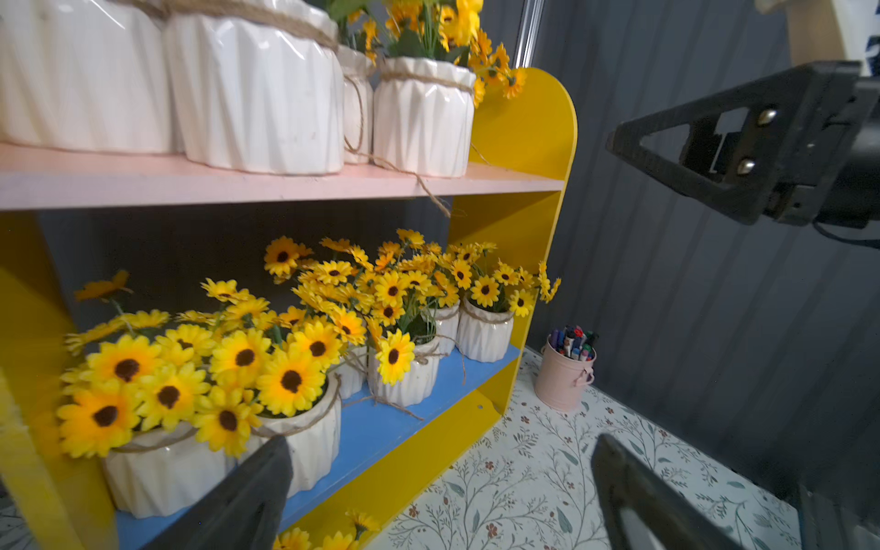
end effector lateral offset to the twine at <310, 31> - 6.8 centimeters left
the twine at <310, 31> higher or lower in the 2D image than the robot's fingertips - Higher
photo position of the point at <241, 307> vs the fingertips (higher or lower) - Higher
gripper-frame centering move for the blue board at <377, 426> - 7.2 centimeters left, 21.7 centimeters down
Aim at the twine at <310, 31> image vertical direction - Up
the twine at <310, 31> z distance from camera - 16.1 centimeters
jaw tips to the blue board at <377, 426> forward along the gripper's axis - 17.9 centimeters
